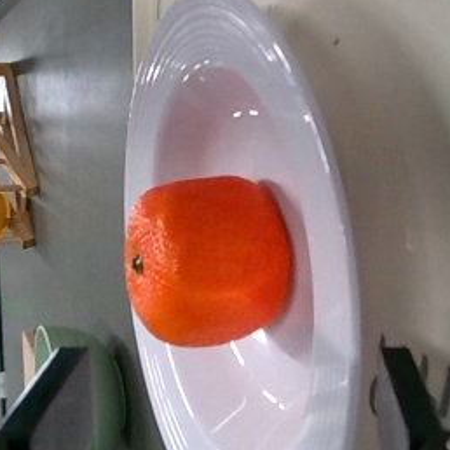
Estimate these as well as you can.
Question: What width must the gripper clear to close on the orange at [208, 262]?
Answer: 6.5 centimeters

Question: Estimate depth: the orange at [208, 262].
Answer: 24.7 centimeters

